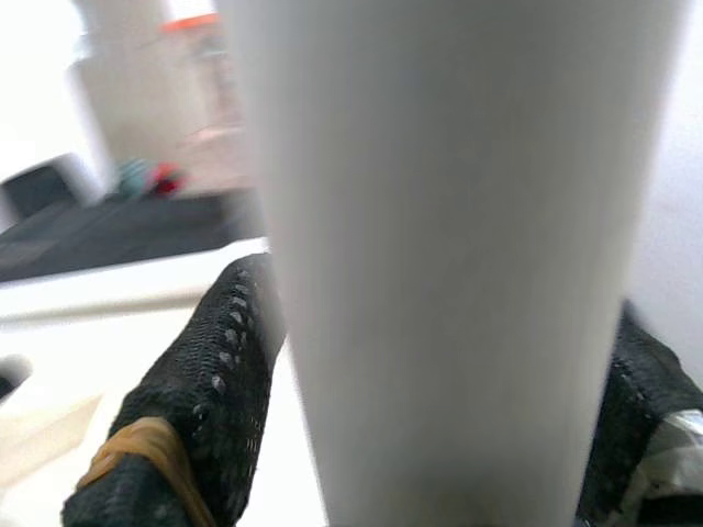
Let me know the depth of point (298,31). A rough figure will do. Somewhere near 4 centimeters.
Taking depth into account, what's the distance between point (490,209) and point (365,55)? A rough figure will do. Around 2 centimeters, point to point.
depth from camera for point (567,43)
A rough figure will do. Close to 4 centimeters.
